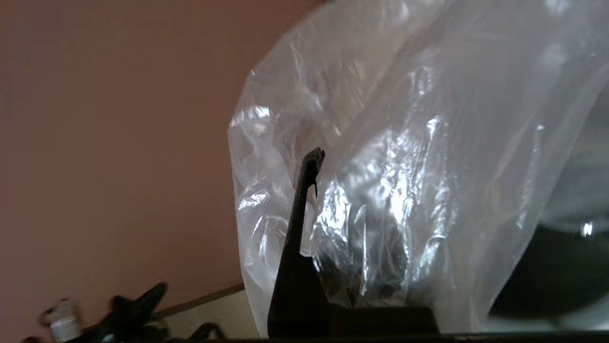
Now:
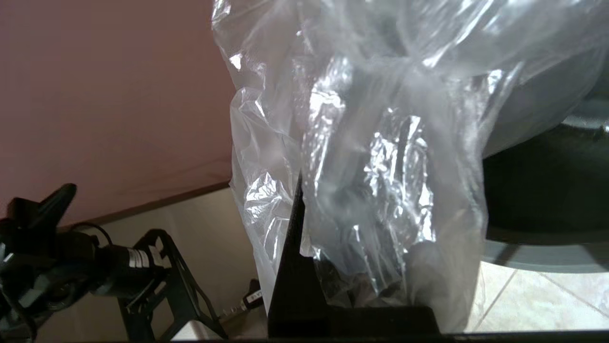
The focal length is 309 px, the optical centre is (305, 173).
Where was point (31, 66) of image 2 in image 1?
[133, 185]
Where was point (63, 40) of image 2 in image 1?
[158, 165]
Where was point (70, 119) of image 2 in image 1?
[151, 223]
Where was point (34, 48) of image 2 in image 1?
[138, 172]
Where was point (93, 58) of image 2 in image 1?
[175, 176]
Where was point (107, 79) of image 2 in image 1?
[182, 190]
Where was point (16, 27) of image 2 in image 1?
[131, 159]
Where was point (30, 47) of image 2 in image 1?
[136, 172]
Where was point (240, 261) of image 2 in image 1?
out of view
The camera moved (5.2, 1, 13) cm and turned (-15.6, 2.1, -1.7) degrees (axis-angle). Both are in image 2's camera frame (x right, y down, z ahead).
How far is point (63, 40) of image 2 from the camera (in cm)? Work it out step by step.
Same point in image 1: (158, 165)
Lens distortion: small
Corrected for the turn = (158, 165) rotated by (15.6, -2.1, 1.7) degrees = (138, 72)
Shift in x = 138 - 63 = 75 px
Pixels from centre = 138 - 305 = -167 px
Depth = (focal length * move right - pixels from centre * move ahead) / shift = (309 * 5.2 - (-167) * 13) / 75 = (1606.8 - (-2171)) / 75 = 3777.8 / 75 = 50.4 cm
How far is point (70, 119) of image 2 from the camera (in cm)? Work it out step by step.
Same point in image 1: (151, 223)
Lens distortion: small
Corrected for the turn = (151, 223) rotated by (15.6, -2.1, 1.7) degrees = (137, 134)
Shift in x = 137 - 70 = 67 px
Pixels from centre = 137 - 305 = -168 px
Depth = (focal length * move right - pixels from centre * move ahead) / shift = (309 * 5.2 - (-168) * 13) / 67 = (1606.8 - (-2184)) / 67 = 3790.8 / 67 = 56.6 cm
